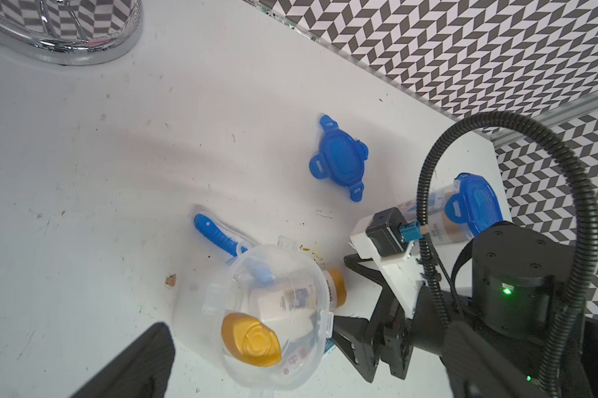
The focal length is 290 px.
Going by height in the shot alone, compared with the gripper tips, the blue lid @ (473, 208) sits higher.
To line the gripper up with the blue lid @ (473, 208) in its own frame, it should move 211 mm to the right and 111 mm down.
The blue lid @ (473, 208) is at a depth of 347 mm.
